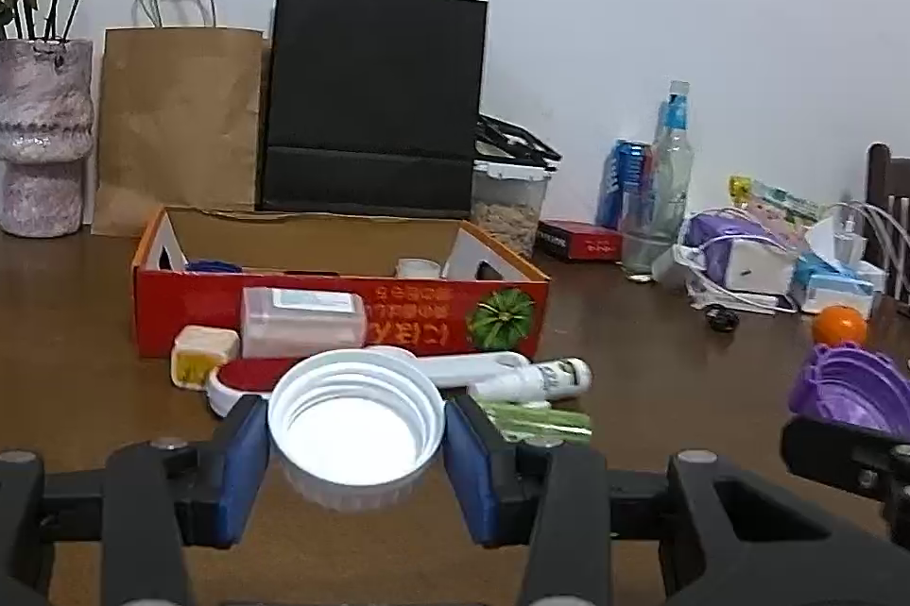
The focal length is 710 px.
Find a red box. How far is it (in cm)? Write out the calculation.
Position in the image: (486, 301)
Edge pixels: (132, 282), (547, 281)
Apparent size = sqrt((547 - 132)^2 + (282 - 281)^2) = 415 px
Real size ≈ 32.3 cm
Distance = focal length * real size / apparent size = 710 * 32.3 / 415 = 55.3 cm
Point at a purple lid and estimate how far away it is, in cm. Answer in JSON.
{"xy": [853, 386], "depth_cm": 18.4}
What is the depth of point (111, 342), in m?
0.535
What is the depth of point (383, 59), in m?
0.814
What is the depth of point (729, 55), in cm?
98.7
